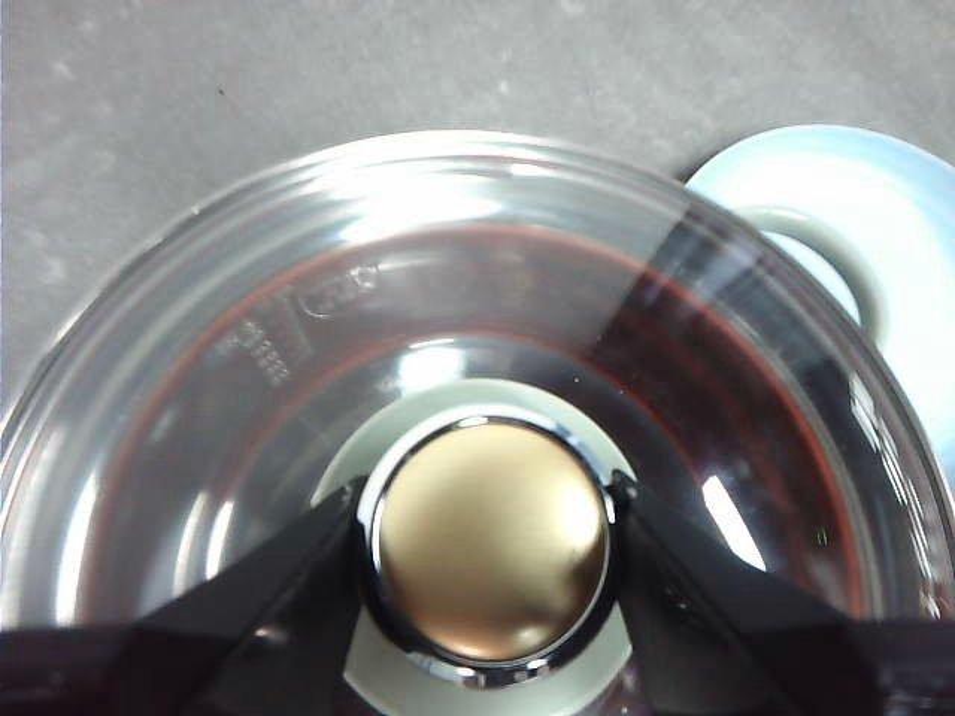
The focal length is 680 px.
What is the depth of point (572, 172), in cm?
18.0
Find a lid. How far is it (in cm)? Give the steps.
Location: (333, 305)
Edges: (33, 383), (886, 371)
Size in the image = √((886 - 33)² + (383 - 371)²) = 853 px
True size ≈ 19.8 cm
Distance from the camera = focal length · true size / size in the image = 680 · 19.8 / 853 = 15.8 cm
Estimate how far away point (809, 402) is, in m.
0.17
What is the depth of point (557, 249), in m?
0.18
